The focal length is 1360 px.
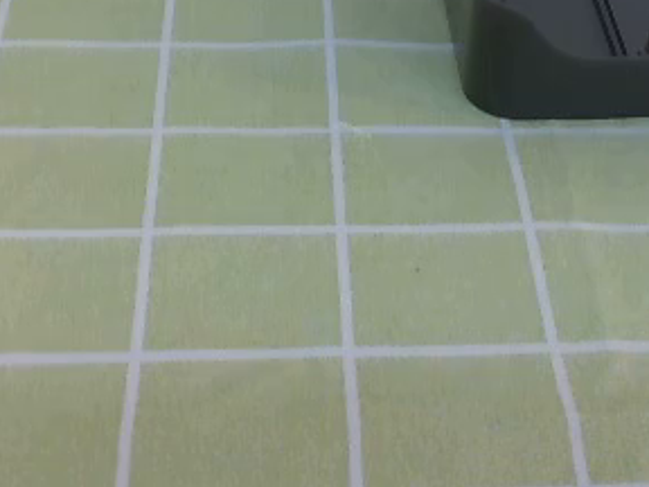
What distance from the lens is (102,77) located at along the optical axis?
41.6cm

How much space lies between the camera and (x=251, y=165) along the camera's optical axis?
0.387 m

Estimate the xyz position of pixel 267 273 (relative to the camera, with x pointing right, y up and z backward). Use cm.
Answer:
(-1.5, -0.8, -35.6)

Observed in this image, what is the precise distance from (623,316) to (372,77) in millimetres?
119

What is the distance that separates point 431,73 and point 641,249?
0.310 feet

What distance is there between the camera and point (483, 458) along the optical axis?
1.029 ft

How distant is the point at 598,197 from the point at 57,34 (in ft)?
0.583

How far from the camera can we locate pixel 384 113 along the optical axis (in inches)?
15.99

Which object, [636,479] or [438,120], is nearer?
[636,479]

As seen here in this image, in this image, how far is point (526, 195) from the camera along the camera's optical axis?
380 mm

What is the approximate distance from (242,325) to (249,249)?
0.028 meters

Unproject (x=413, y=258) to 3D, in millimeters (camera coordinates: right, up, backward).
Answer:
(24, -4, -361)

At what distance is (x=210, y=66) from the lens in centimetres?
42.2

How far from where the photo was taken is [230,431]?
0.319m

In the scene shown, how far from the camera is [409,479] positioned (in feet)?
1.016

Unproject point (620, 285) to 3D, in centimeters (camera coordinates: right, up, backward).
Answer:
(7.8, -1.1, -35.4)

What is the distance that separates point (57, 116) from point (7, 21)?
0.053 metres

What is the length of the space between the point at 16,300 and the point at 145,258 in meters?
0.033

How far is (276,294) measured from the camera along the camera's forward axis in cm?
35.1
